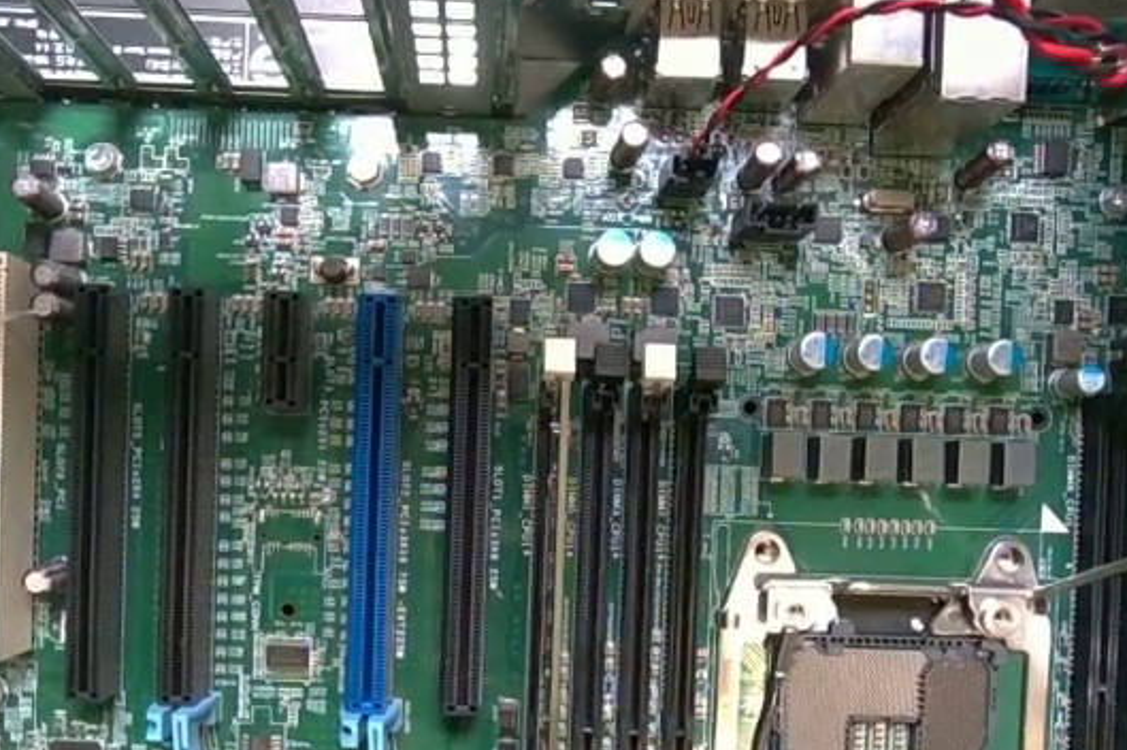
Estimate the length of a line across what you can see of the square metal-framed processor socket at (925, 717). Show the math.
Physical span ≈ 7.5 cm
Opposite edges: (727, 712), (1048, 721)
Span in pixels = √((1048 − 727)² + (721 − 712)²) = 321 px
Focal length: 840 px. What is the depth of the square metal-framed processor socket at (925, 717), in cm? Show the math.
Depth = focal length × physical span / span in pixels = 840 × 7.5 / 321 = 19.6 cm
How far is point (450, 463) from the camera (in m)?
0.188
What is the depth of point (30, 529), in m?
0.186
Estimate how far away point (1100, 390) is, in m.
0.184
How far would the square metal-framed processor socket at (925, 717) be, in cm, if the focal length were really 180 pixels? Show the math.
Depth = focal length × physical span / span in pixels = 180 × 7.5 / 321 = 4.2 cm
